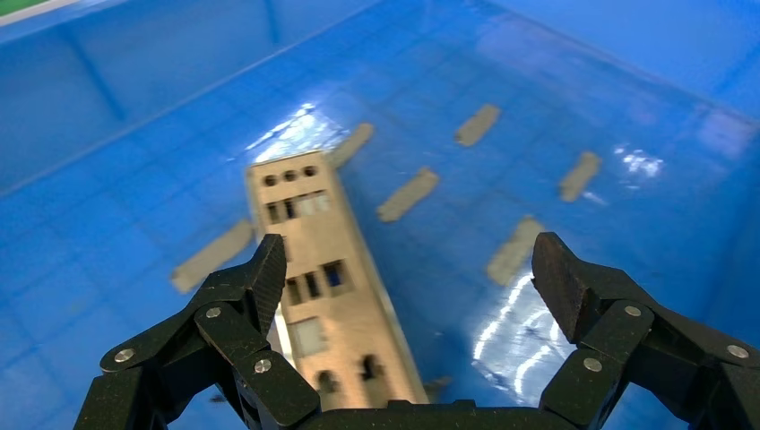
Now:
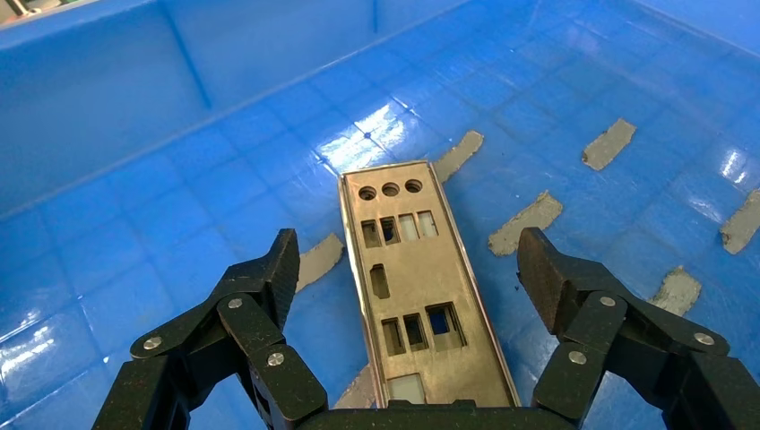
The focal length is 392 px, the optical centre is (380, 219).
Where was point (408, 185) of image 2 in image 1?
[306, 171]
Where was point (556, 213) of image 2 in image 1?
[434, 184]
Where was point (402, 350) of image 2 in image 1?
[301, 300]
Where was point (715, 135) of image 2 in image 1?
[561, 112]
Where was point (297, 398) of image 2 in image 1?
on the gripper
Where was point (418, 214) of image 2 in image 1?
[316, 193]
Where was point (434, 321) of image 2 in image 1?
[328, 275]
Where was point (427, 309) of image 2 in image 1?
[323, 267]
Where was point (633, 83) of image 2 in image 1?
[498, 74]
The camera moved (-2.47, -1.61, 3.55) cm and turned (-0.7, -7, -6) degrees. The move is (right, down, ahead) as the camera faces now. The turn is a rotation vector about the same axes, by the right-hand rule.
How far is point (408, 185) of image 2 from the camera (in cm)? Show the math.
In image 1: (306, 171)
Lens distortion: small
Without the rotation = (306, 171) rotated by (0.7, 7, 6) degrees = (360, 162)
Shift in x = 360 - 408 = -48 px
Pixels from centre = 360 - 380 = -20 px
Depth = (focal length * move right - pixels from centre * move ahead) / shift = (392 * (-2.47) - (-20) * 3.55) / (-48) = (-968.24 - (-71)) / (-48) = -897.24 / (-48) = 18.7 cm
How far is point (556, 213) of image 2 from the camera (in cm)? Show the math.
In image 1: (434, 184)
Lens distortion: small
Without the rotation = (434, 184) rotated by (0.7, 7, 6) degrees = (488, 187)
Shift in x = 488 - 556 = -68 px
Pixels from centre = 488 - 380 = 108 px
Depth = (focal length * move right - pixels from centre * move ahead) / shift = (392 * (-2.47) - 108 * 3.55) / (-68) = (-968.24 - 383.4) / (-68) = -1351.64 / (-68) = 19.9 cm
